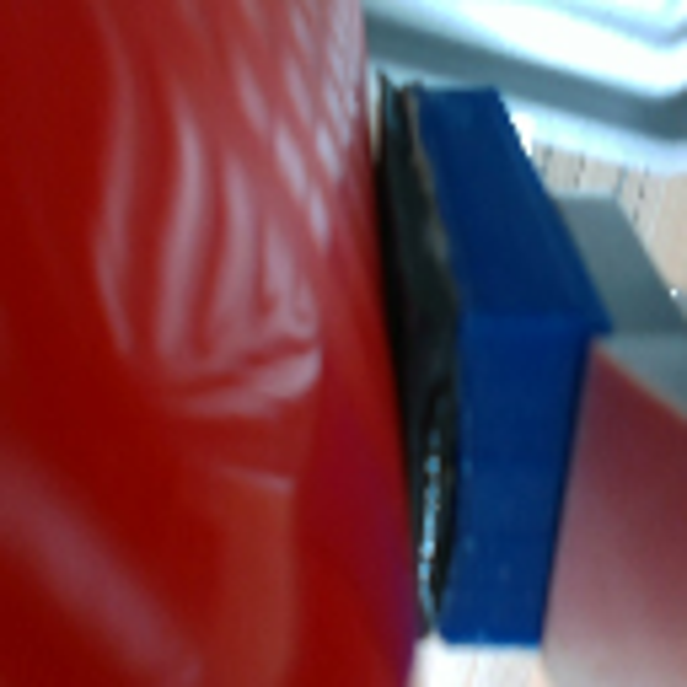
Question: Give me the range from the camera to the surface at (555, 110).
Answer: 27.7 cm

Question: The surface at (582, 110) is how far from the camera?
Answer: 27.8 cm

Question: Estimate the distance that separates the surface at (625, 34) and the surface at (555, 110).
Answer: 3.4 cm

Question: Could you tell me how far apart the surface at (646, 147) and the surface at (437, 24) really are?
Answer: 9.8 cm

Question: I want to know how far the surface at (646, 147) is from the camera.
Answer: 28.4 cm

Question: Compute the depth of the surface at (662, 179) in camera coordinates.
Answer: 29.6 cm

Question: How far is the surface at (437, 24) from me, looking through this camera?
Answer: 26.8 cm

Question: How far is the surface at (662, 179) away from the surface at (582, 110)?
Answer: 4.9 cm

